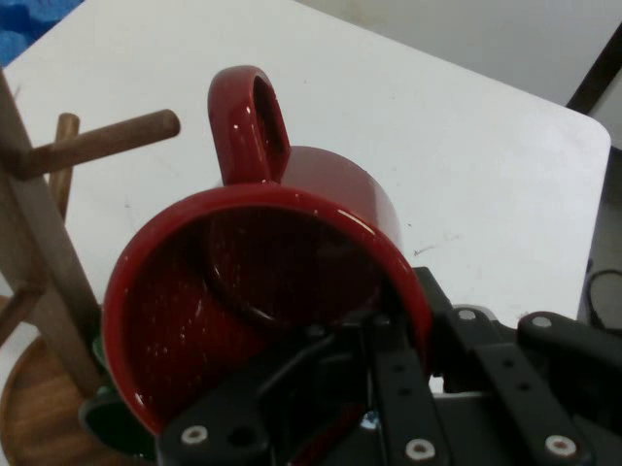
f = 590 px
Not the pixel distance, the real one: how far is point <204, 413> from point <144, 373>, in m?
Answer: ~0.066m
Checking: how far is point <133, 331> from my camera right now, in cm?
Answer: Somewhere near 17.3cm.
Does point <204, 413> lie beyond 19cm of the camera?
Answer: no
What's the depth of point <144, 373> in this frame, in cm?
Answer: Approximately 17.6cm.
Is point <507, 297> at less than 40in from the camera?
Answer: yes
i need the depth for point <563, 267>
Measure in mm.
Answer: Point <563, 267> sits about 528mm away.
